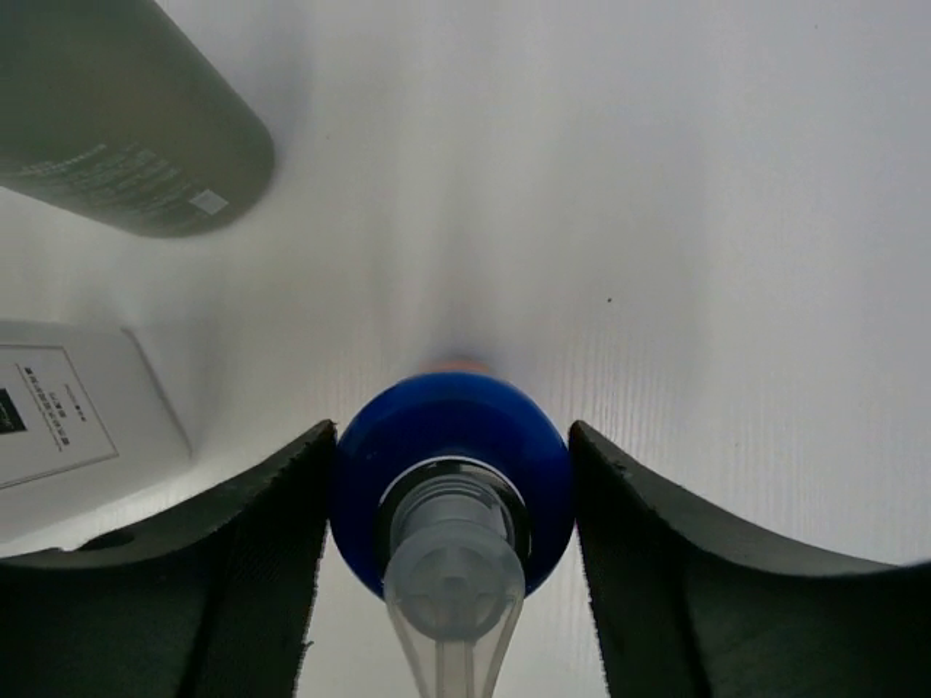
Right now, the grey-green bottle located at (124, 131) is 133 mm from the gripper tips.
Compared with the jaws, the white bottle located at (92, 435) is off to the left.
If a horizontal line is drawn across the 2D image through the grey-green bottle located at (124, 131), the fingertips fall below it.
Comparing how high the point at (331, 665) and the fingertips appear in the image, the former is lower.
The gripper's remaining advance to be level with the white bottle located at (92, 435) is 28 mm.
